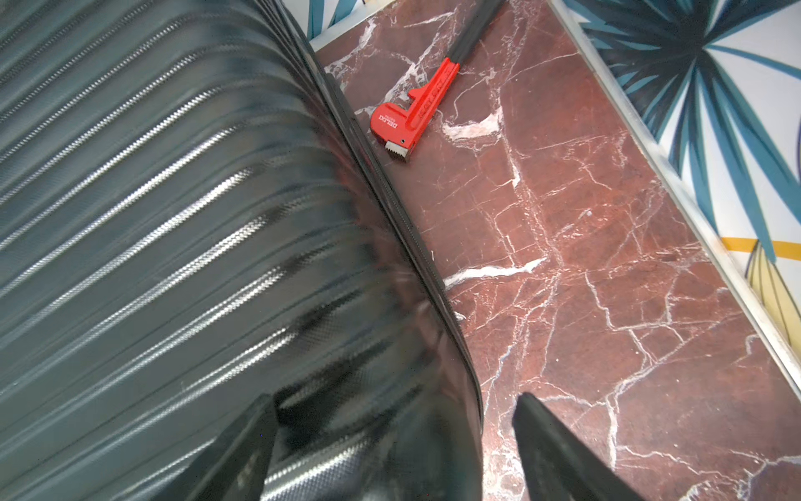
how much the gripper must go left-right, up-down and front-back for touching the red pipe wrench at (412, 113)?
Right: 0.7 inches, up: 2.9 inches, forward: 11.0 inches.

